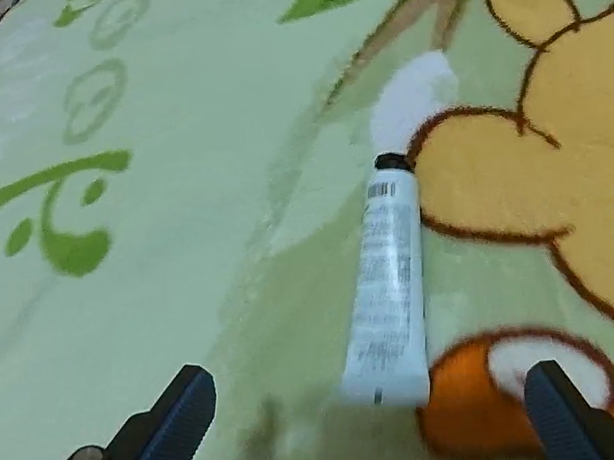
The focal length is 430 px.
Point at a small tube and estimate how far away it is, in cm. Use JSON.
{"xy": [384, 366], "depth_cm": 17.6}
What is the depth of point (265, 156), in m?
0.225
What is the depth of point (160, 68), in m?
0.275
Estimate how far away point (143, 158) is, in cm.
24.0
